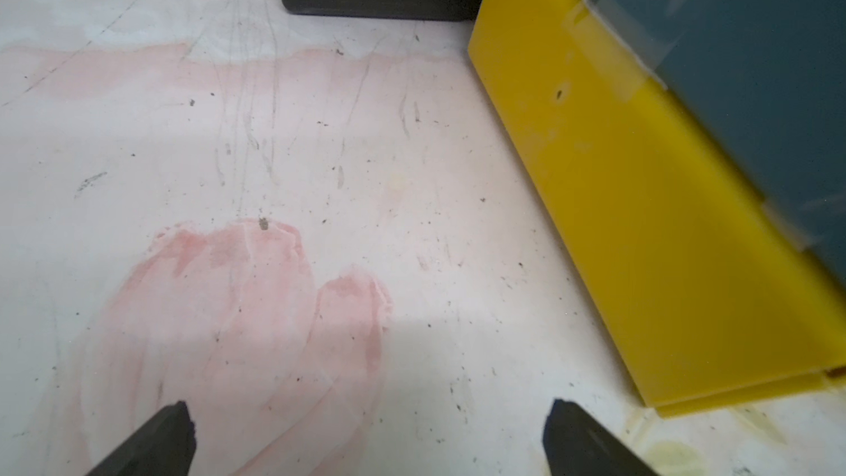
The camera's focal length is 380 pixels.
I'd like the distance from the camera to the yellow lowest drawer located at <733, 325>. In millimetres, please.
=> By my estimate, the yellow lowest drawer located at <733, 325> is 112 mm from the camera.
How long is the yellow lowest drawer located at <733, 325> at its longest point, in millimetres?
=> The actual length of the yellow lowest drawer located at <733, 325> is close to 202 mm.
